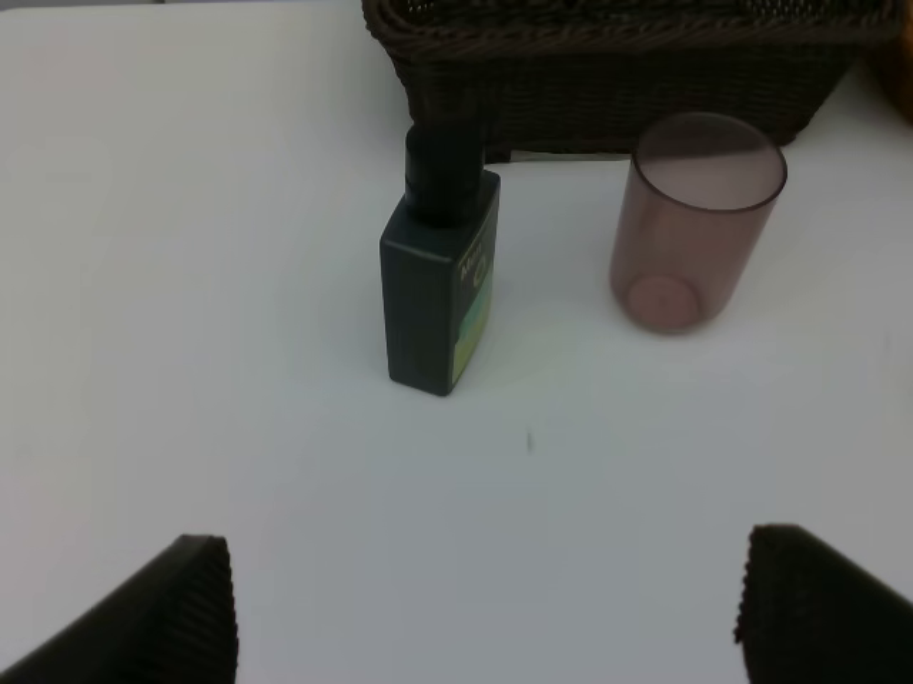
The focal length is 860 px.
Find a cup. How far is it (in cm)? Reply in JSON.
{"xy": [695, 223], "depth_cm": 37.8}
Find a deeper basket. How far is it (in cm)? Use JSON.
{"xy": [598, 70], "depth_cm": 46.6}
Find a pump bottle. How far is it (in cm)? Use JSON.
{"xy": [441, 291], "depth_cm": 35.4}
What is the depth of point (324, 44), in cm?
60.4
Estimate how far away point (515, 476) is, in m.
0.40
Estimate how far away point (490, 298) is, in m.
0.43
